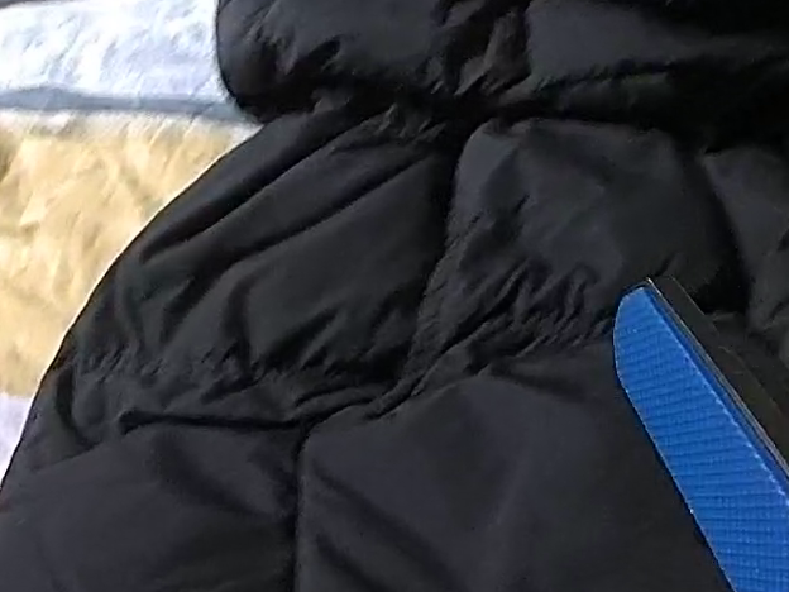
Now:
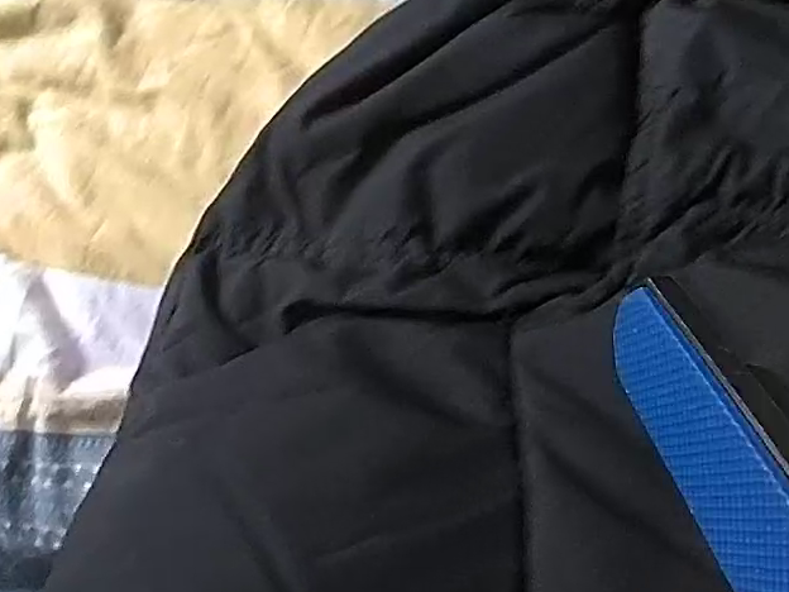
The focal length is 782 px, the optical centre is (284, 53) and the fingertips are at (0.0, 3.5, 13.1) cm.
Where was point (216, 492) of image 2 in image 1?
[40, 558]
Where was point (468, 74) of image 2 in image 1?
[288, 209]
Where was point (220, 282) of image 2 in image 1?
[73, 394]
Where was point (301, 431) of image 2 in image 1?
[113, 514]
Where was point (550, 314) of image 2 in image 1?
[340, 421]
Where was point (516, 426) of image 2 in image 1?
[295, 517]
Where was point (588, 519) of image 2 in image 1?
out of view
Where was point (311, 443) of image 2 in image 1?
[120, 524]
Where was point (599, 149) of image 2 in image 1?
[402, 274]
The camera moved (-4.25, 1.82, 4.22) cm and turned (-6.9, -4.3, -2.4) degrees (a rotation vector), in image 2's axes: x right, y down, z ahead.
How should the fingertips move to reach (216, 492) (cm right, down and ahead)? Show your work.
Match in image 1: (40, 558)
Lens distortion: too large to triangulate
Depth ~ 14.9 cm
Right of the camera ~ -1.5 cm
Down from the camera ~ 9.5 cm
Offset = (right, down, depth) - fingertips = (-1.5, 9.5, 14.9) - (0.0, 3.5, 13.1) = (-1.5, 6.0, 1.8) cm
Between the fingers? no
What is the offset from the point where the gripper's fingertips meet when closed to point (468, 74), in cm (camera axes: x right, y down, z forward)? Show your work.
Match in image 1: (288, 209)
Lens distortion: small
With the camera's turn undone = (288, 209) rotated by (6.9, 4.3, 2.4) degrees = (342, 114)
Disparity in x = 342 - 468 = -126 px
Pixels from centre = 342 - 284 = 58 px
Depth = (focal length * move right - pixels from centre * move ahead) / disparity = (782 * (-4.25) - 58 * 4.22) / (-126) = (-3323.5 - 244.76) / (-126) = -3568.26 / (-126) = 28.3 cm
Right of the camera = (x - centre x) * depth / focal length = (468 - 284) * 28.3 / 782 = 6.7 cm
Down from the camera = (y - centre y) * depth / focal length = (74 - 53) * 28.3 / 782 = 0.8 cm
Offset = (right, down, depth) - fingertips = (6.7, 0.8, 28.3) - (0.0, 3.5, 13.1) = (6.7, -2.7, 15.2) cm
Between the fingers? no
